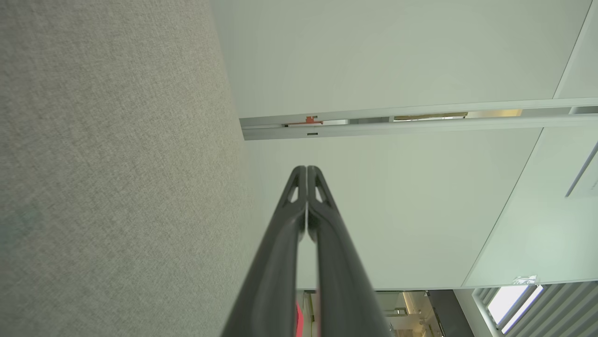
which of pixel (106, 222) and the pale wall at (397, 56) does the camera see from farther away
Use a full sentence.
Of pixel (106, 222) and the pale wall at (397, 56), the more distant from the viewpoint is the pale wall at (397, 56).
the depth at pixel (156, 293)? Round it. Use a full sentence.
From where the picture was taken, pixel (156, 293) is about 0.19 m away.
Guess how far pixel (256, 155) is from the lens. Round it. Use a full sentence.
The picture puts pixel (256, 155) at a depth of 0.81 m.
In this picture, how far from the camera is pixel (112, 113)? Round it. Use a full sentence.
In camera coordinates, pixel (112, 113) has a depth of 0.16 m.
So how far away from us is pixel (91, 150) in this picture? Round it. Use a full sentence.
In camera coordinates, pixel (91, 150) has a depth of 0.14 m.
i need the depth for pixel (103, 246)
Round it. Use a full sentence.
Pixel (103, 246) appears at a camera distance of 0.15 m.
